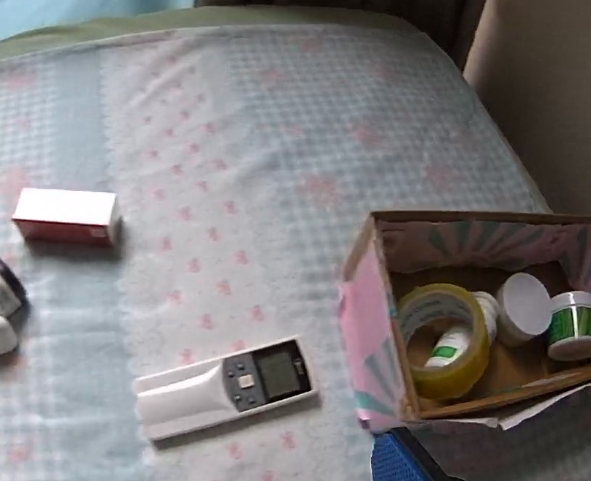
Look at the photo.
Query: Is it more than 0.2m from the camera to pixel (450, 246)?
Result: Yes
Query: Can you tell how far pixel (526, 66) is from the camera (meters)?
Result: The camera is 0.768m from pixel (526, 66).
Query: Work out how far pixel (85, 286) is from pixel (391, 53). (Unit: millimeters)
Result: It's about 593mm.
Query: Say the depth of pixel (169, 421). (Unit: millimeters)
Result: Approximately 342mm.
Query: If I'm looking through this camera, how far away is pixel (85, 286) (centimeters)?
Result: Somewhere near 40.5cm.
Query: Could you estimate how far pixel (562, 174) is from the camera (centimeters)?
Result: 74.3cm.
